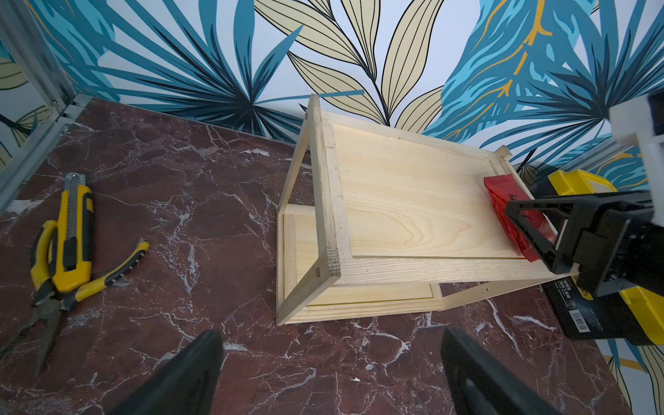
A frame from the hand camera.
how far sideways is the utility knife at (73, 229) from the tool tip
I need it in inches. Leave out the unit. Count right as positive.
-12.9
The gripper needs to line up with the red tea bag at (498, 196); what side-to-side move does that take? I need it in inches. Leave out the unit. Use signs: + is right.
+7.9
If I'm looking through this camera, how far away is the utility knife at (73, 229)? I need it in inches. Leave out the unit.
11.6
